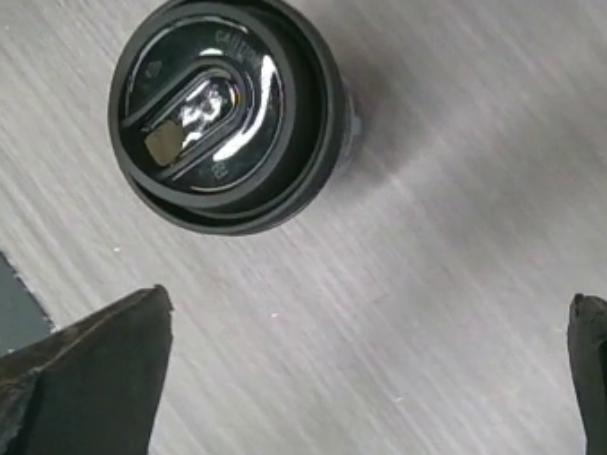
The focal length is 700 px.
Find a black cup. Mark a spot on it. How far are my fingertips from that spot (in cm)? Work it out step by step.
Where the fingertips would meet: pixel (365, 311), depth ≈ 14.9 cm
Black cup: pixel (235, 120), depth ≈ 23.6 cm
Ahead = object depth − fingertip depth = 23.6 − 14.9 = 8.7 cm
Right of the fingertips ≈ -4.5 cm
Down from the fingertips ≈ -5.4 cm
Distance = √(ahead² + right² + down²) = √(8.7² + (-4.5)² + (-5.4)²) = 11.2 cm
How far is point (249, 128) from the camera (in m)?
0.235
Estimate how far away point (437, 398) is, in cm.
34.8
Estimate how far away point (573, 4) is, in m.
0.319
